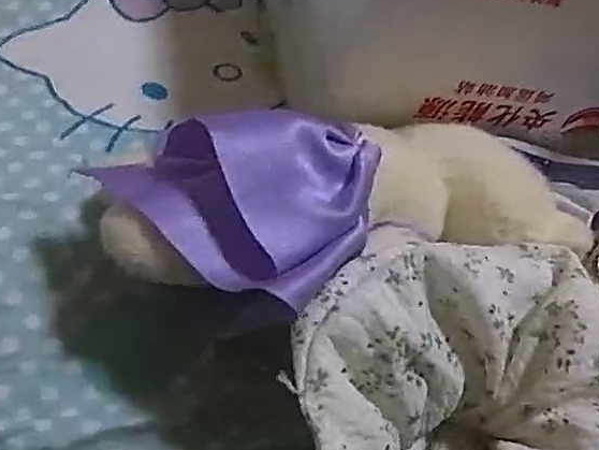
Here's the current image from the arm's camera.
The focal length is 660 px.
Scrolling through this picture from its lower end, which of the floral scrunchie or the purple satin bow do you come across first?
the floral scrunchie

In a pixel editor, which arrow, left or right, would you hold to drag a marker placed on the floral scrunchie over to the purple satin bow?
left

Would cropping away the right half of the photo leave the floral scrunchie in it?
no

Ranked by vertical place in the image, with rank 1 nearest the top edge, which of the floral scrunchie or the purple satin bow has the lower-numbered rank?
the purple satin bow

